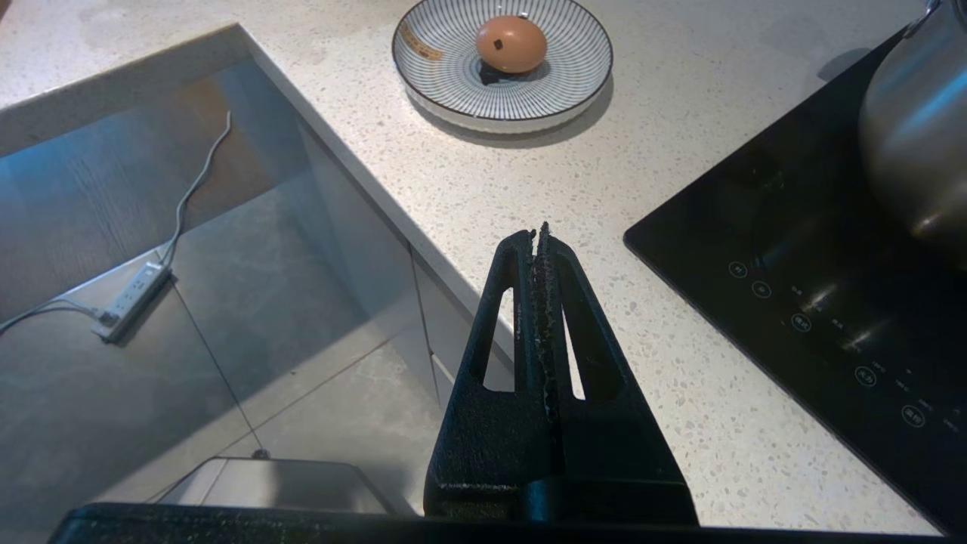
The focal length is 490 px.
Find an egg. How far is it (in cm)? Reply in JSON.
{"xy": [511, 44], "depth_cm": 37.8}
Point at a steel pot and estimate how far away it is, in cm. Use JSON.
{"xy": [922, 128], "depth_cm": 32.1}
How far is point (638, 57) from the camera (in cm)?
44.3
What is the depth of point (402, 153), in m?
0.374
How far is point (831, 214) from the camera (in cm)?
35.4
